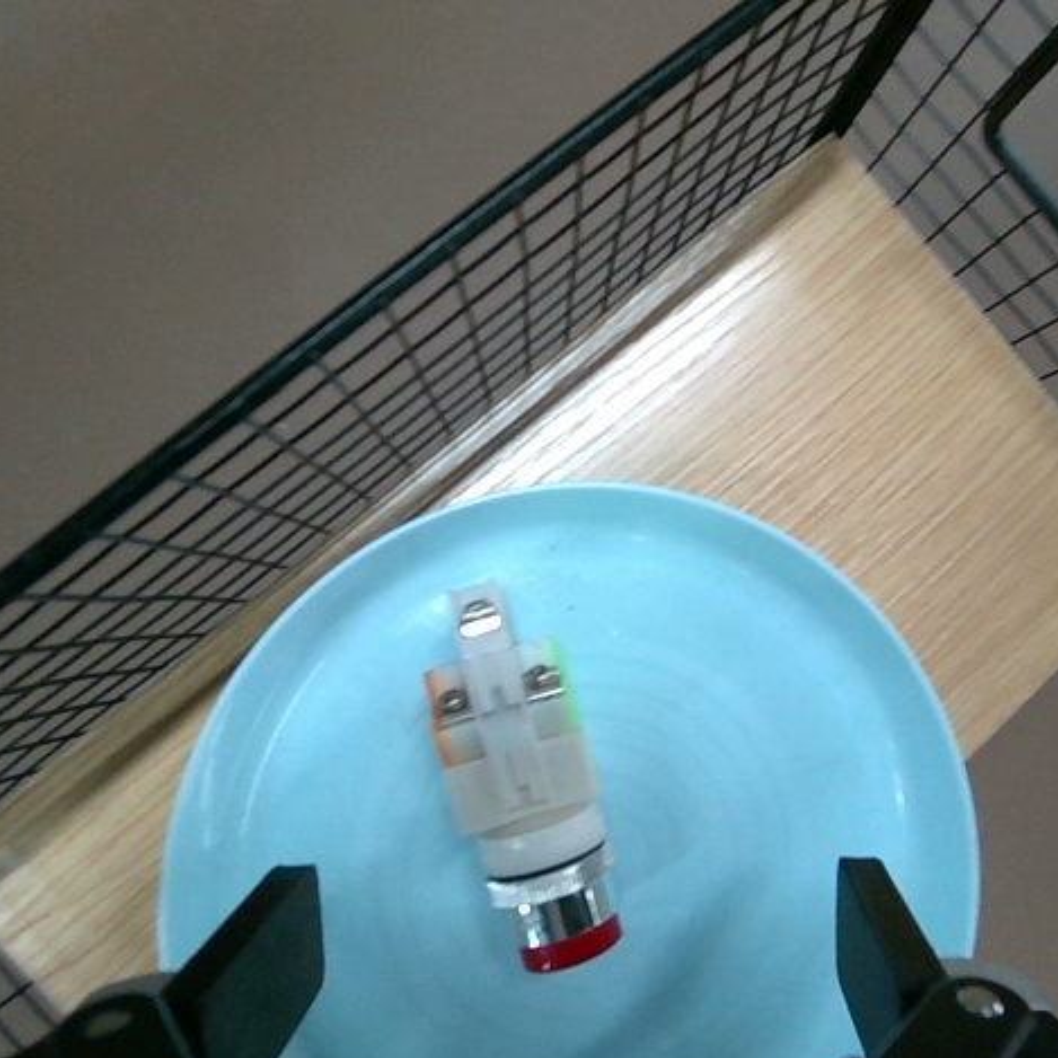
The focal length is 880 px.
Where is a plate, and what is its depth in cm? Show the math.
Pixel: (770, 734)
Edges: (183, 783), (966, 783)
Span in pixels = 966 - 183 = 783 px
Actual span: about 17.9 cm
Depth = focal length * actual span / span in pixels = 880 * 17.9 / 783 = 20.1 cm
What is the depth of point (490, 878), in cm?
18.8
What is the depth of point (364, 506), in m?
0.211
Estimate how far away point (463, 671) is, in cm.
18.4
